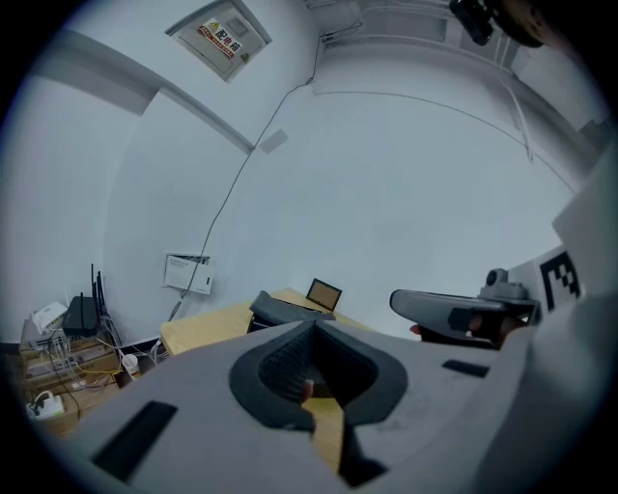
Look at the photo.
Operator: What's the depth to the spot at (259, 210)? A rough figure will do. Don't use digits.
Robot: eight hundred seventy-eight millimetres
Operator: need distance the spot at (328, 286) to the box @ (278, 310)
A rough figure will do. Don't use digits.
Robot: three hundred sixty-seven millimetres
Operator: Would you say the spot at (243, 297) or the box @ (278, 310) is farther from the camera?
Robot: the spot at (243, 297)
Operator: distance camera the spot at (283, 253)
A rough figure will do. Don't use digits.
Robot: seven hundred ninety-three millimetres
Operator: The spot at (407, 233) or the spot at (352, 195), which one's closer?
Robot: the spot at (407, 233)
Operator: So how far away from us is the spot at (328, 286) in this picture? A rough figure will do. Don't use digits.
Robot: six hundred eighty-six millimetres
